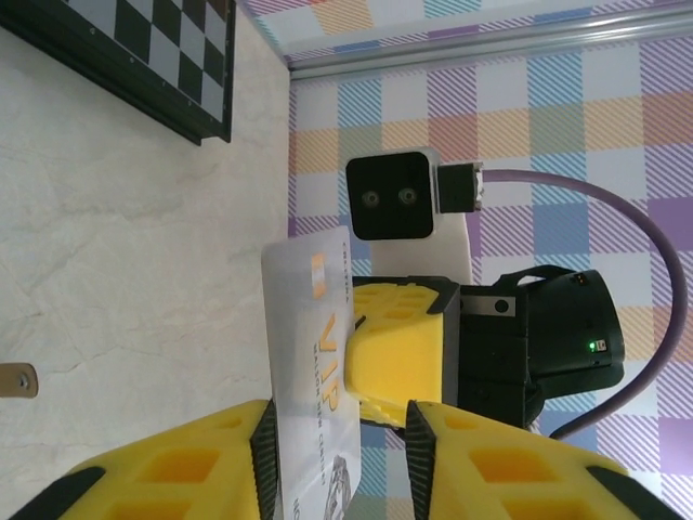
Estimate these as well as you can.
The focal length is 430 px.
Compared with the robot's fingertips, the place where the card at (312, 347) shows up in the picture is higher.
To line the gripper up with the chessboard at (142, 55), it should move 16.8 cm to the left and 7.2 cm up.
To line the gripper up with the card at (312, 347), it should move 0.7 cm to the left and 1.0 cm up.
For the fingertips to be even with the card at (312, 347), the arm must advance 1.4 cm.
